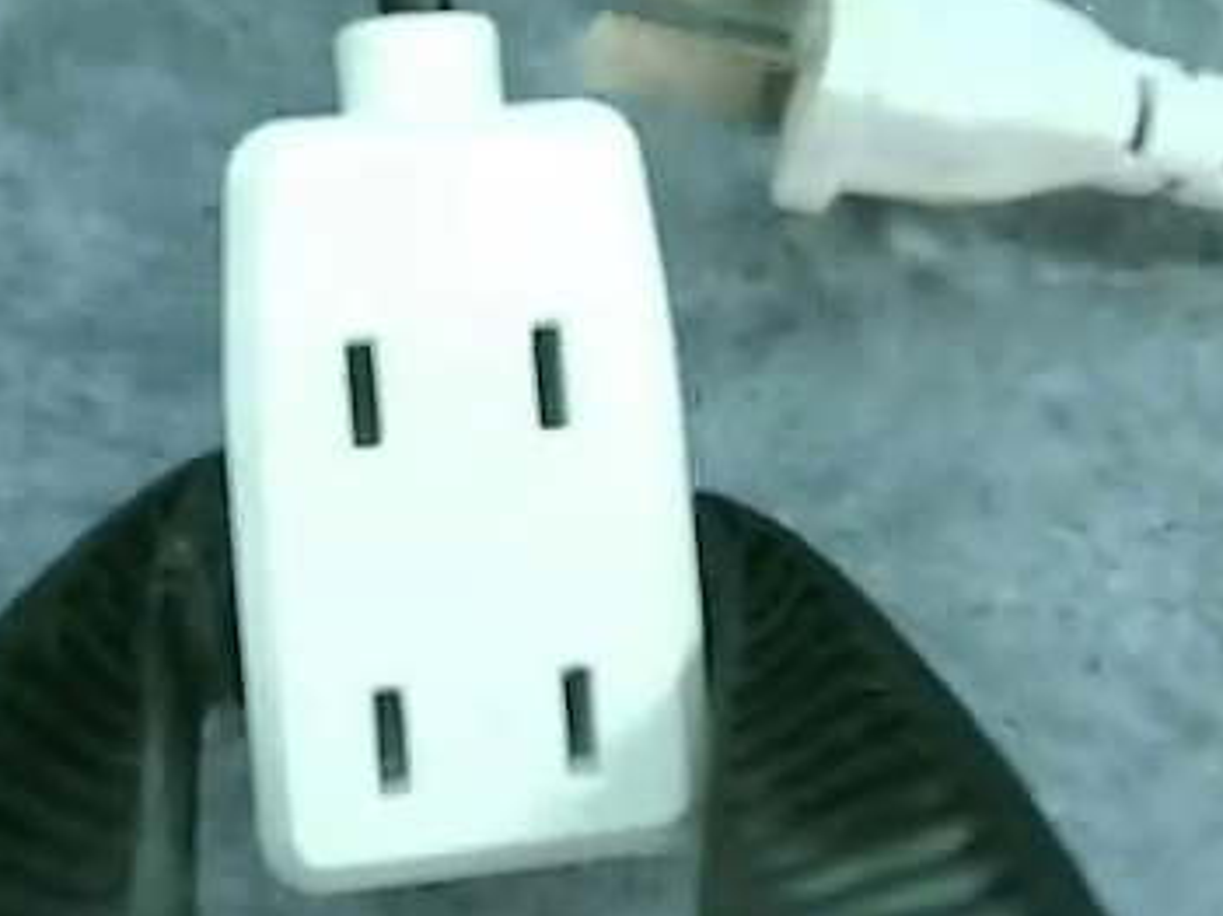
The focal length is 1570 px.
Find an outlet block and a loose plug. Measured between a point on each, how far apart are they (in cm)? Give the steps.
Outlet block: pixel (462, 393), depth ≈ 11.3 cm
Loose plug: pixel (945, 78), depth ≈ 14.0 cm
Gap across the image ≈ 4.9 cm
Depth gap = 14.0 − 11.3 = 2.7 cm
Distance = √(gap across the image² + depth gap²) = √(4.9² + 2.7²) = 5.6 cm
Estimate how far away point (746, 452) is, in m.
0.157
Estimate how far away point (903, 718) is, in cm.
10.0
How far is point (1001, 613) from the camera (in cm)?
15.6
